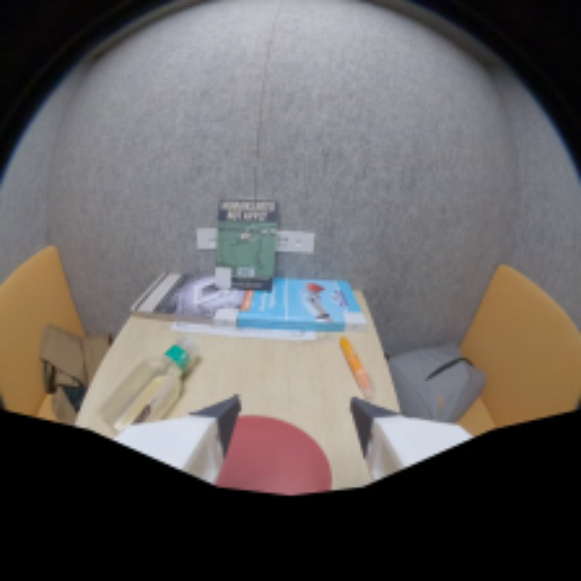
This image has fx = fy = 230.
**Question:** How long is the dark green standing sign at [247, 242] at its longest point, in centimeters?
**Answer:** 20.5 centimeters

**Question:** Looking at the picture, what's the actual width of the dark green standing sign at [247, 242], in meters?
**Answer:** 0.139 meters

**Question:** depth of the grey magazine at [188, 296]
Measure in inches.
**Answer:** 18.9 inches

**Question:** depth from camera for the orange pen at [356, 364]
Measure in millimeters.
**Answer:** 340 millimeters

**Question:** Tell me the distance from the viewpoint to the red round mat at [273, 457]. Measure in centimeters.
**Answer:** 21.2 centimeters

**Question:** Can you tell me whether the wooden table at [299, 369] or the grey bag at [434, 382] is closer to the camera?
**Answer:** the wooden table

